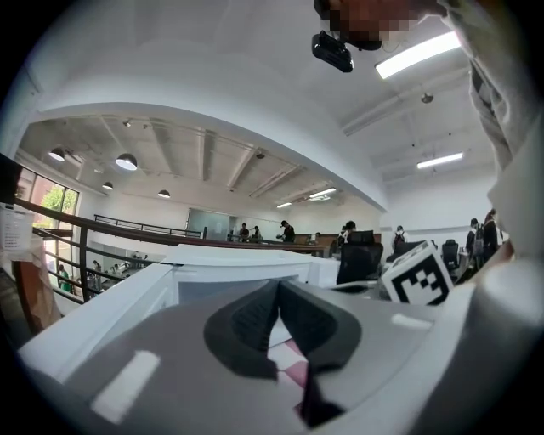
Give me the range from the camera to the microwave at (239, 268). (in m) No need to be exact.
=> 0.25 metres
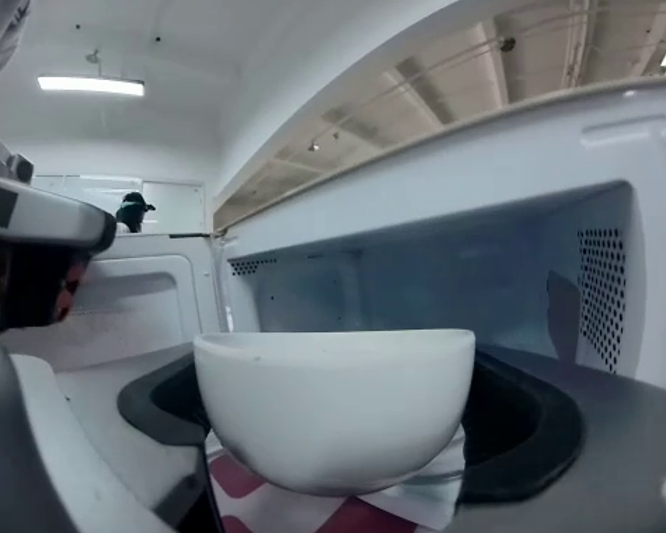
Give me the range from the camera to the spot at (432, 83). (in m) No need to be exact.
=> 2.80 metres
